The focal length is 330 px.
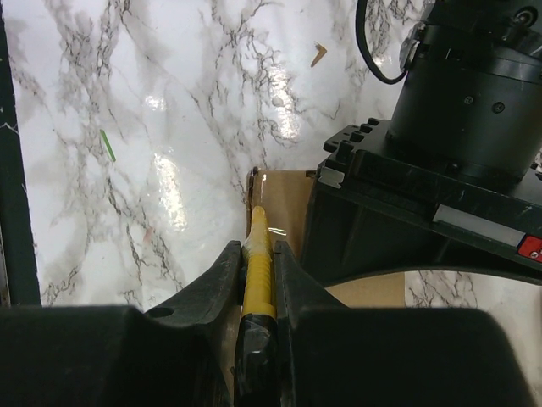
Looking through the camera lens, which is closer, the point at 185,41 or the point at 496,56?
the point at 496,56

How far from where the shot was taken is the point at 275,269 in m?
0.111

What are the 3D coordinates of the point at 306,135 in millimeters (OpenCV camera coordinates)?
(26, -55, 264)

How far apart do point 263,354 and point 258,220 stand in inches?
3.47

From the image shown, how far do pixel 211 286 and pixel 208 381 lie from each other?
0.107 feet

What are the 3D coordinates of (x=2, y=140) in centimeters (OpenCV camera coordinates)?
(-21.9, -5.3, 26.6)

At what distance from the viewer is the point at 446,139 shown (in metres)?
0.120

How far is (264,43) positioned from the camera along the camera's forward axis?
0.879ft

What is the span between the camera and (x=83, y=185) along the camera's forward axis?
0.262 metres

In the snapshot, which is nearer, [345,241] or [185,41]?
[345,241]

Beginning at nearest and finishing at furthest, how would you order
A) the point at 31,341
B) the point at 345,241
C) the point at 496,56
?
1. the point at 31,341
2. the point at 496,56
3. the point at 345,241

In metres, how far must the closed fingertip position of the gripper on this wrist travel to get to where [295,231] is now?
0.067

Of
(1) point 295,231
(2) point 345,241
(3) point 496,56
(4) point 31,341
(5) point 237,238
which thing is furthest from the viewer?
(5) point 237,238

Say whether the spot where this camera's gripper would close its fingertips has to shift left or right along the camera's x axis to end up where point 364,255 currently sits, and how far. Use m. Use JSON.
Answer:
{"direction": "right", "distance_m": 0.052}

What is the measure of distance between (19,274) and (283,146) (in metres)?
0.232

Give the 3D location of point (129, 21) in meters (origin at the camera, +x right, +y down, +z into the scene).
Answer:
(-0.117, -0.150, 0.269)

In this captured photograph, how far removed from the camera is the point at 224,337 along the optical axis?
82 millimetres

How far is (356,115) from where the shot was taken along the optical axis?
265 mm

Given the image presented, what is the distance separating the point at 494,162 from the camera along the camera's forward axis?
0.387ft

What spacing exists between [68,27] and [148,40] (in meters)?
0.068

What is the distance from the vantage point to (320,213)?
6.54 inches

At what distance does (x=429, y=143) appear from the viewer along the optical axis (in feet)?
0.410

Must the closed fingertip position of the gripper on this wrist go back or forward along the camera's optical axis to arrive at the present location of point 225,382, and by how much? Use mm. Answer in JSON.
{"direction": "back", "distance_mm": 67}

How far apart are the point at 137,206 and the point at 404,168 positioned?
8.24 inches

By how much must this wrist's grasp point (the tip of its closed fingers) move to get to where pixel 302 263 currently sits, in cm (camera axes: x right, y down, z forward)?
(2.3, 1.3, 3.9)
